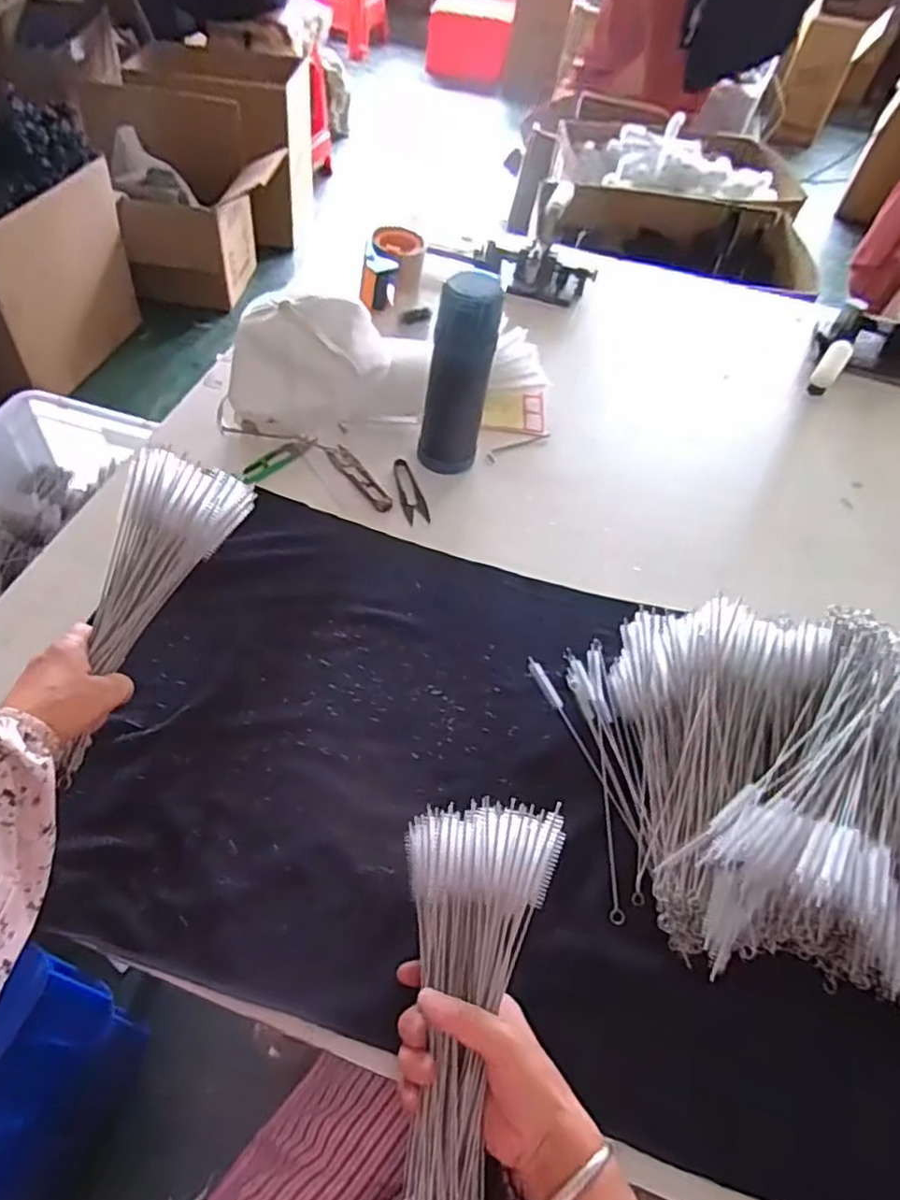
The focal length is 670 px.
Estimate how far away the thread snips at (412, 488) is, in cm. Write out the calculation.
Opposite edges: (403, 459), (425, 522)
Actual size across the view ≈ 7.7 cm
Size in pixels = √((425 - 403)² + (522 - 459)²) = 67 px
Distance from the camera = focal length · actual size / size in pixels = 670 · 7.7 / 67 = 77.0 cm
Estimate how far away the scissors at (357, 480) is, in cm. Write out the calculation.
Opposite edges: (328, 447), (390, 510)
Actual size across the view ≈ 10.3 cm
Size in pixels = √((390 - 328)² + (510 - 447)²) = 88 px
Distance from the camera = focal length · actual size / size in pixels = 670 · 10.3 / 88 = 78.4 cm
